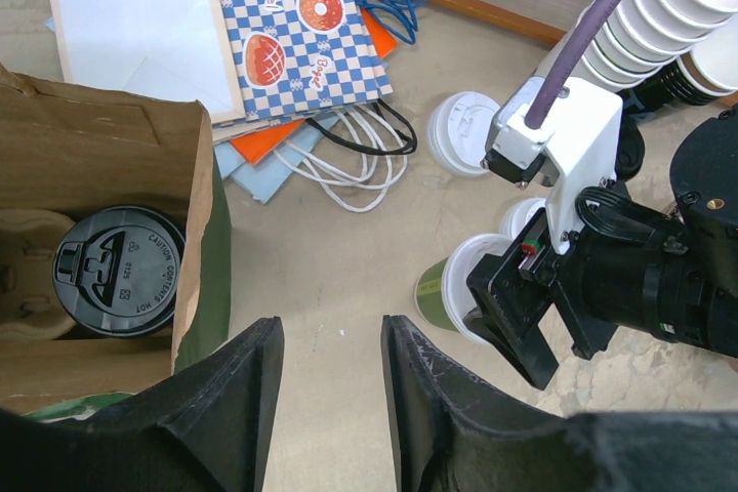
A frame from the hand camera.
### In a list sorted by decreasing x-coordinate, would an object exactly at the image centre come before or after the lid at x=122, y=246?
Before

### If you stood behind the camera looking the way it points, which hand would be on the side of the lid: right or left?
Left

